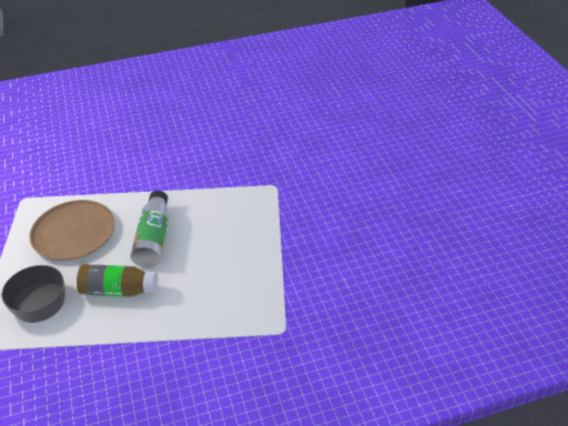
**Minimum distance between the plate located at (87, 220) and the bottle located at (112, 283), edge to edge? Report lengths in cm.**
3.7 cm

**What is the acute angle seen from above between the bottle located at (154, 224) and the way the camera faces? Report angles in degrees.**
3 deg

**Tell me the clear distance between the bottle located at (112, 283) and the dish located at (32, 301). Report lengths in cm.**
1.8 cm

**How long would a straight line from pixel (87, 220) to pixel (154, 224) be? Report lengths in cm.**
13.8 cm

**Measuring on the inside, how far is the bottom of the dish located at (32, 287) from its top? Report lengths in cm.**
3.0 cm

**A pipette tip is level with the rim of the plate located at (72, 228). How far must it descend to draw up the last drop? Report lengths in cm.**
1.0 cm

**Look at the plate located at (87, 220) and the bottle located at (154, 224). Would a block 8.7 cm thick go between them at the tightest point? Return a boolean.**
false

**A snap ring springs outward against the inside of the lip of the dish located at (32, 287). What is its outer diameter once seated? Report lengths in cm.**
8.3 cm

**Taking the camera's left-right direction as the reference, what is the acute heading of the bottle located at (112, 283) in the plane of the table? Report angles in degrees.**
5 deg

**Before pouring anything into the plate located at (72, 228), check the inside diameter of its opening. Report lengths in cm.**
12.4 cm

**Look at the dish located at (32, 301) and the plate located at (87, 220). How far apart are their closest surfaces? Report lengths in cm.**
3.1 cm

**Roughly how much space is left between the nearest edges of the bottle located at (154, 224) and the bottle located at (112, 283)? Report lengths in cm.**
2.2 cm

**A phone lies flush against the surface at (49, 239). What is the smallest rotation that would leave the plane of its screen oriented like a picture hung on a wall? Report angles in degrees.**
90 deg

